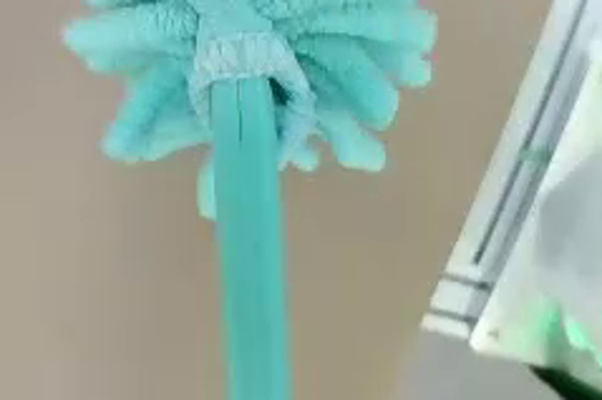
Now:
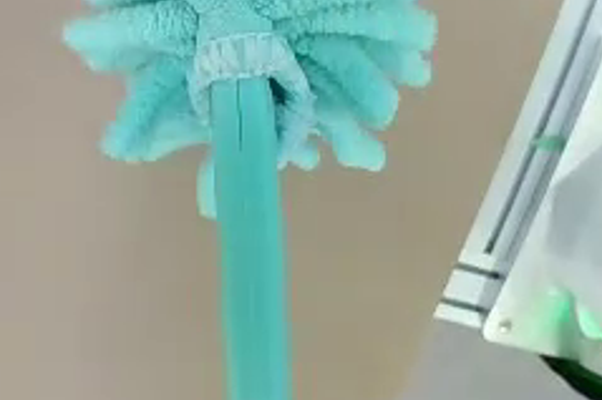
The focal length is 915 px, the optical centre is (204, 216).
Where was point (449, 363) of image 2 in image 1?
[437, 373]
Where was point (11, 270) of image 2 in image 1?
[3, 280]
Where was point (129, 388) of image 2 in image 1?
[120, 397]
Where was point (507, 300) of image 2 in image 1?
[495, 310]
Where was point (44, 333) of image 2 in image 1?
[35, 342]
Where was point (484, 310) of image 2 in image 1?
[472, 320]
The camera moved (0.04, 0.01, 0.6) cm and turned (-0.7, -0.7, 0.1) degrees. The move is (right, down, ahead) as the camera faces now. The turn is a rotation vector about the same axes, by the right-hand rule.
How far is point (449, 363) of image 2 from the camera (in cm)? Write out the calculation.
Same point in image 1: (437, 373)
Lens distortion: too large to triangulate
Estimated depth ≈ 153.5 cm
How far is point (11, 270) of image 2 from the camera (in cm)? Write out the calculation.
Same point in image 1: (3, 280)
Lens distortion: small
Corrected for the turn = (3, 280) rotated by (0.7, 0.7, -0.1) degrees = (15, 269)
Parallax in x = 15 - 11 = 4 px, too small to triangulate
Estimated depth ≈ 48.5 cm
